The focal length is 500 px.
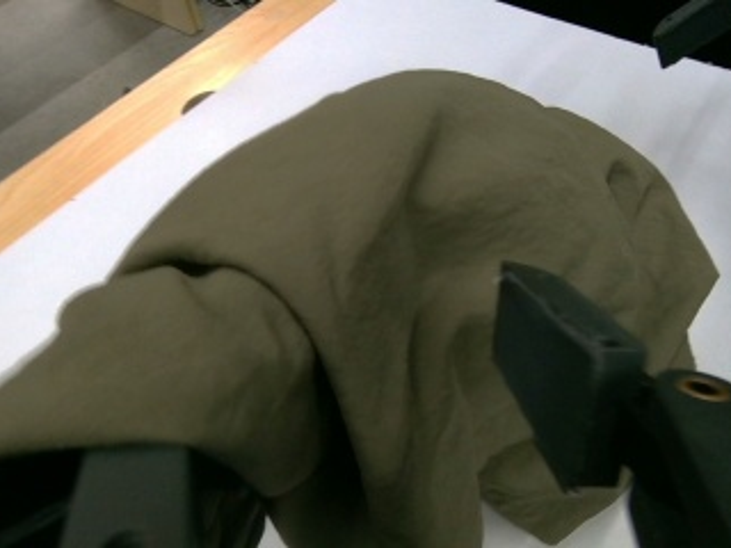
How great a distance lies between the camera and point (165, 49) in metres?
1.53

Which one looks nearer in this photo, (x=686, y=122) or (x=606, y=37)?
(x=686, y=122)

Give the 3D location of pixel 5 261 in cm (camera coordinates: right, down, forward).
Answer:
(-25.5, -0.9, 33.5)

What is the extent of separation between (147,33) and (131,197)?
5.012ft

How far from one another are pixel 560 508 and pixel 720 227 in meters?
0.22

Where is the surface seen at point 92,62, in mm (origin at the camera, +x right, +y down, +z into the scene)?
(-865, -670, 1512)

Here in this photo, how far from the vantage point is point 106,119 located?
1.450 feet

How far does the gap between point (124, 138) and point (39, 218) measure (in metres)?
0.10

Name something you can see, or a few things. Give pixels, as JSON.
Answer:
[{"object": "cloth", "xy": [400, 229]}]

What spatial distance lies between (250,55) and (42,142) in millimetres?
1161

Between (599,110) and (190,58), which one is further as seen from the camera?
(190,58)

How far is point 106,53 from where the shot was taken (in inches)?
60.59

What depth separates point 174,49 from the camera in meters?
1.53

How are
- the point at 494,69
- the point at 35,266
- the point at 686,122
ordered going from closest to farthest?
the point at 35,266 < the point at 686,122 < the point at 494,69

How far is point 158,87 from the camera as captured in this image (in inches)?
18.22

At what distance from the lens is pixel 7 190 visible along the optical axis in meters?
0.40

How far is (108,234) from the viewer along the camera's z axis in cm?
34.4

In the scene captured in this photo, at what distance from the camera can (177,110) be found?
44.3 cm
